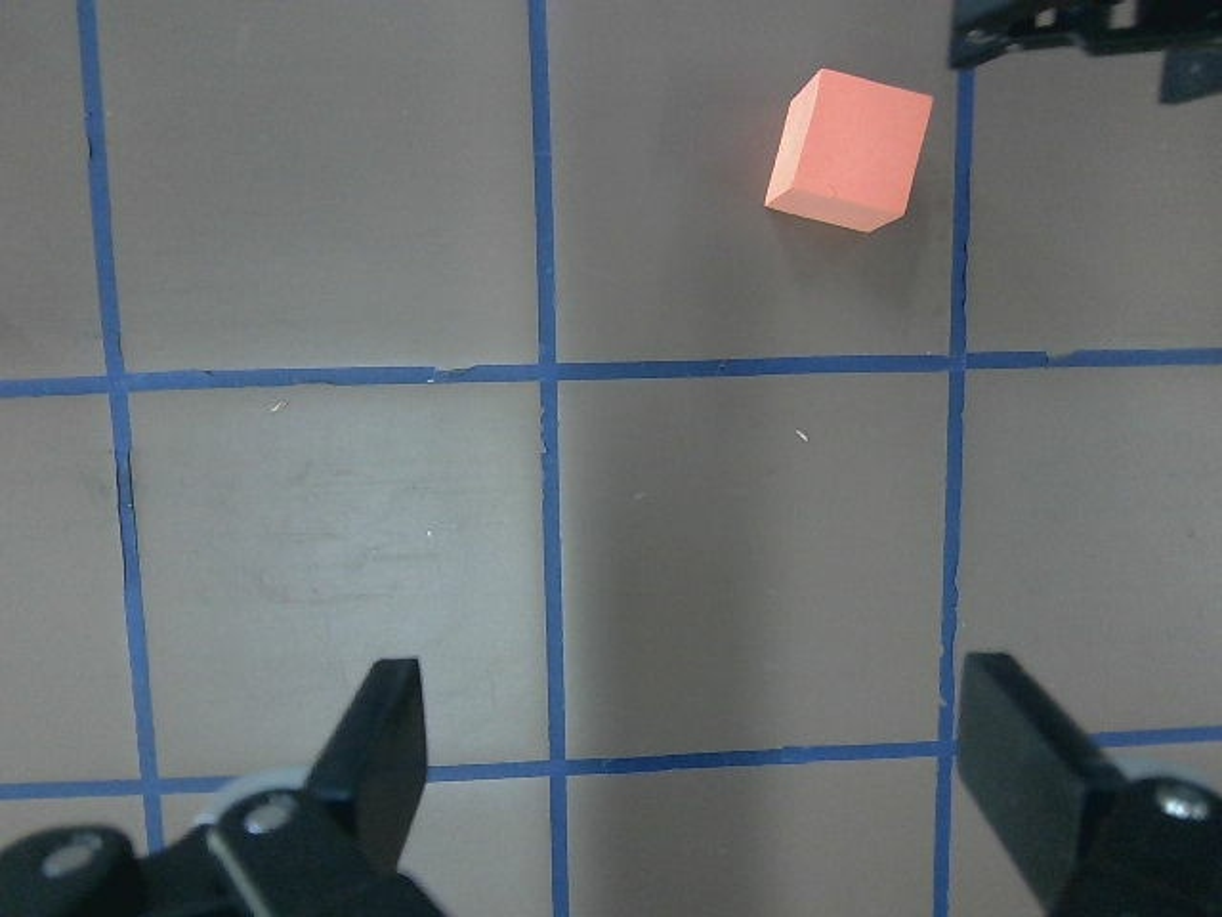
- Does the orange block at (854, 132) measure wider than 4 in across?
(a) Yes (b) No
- b
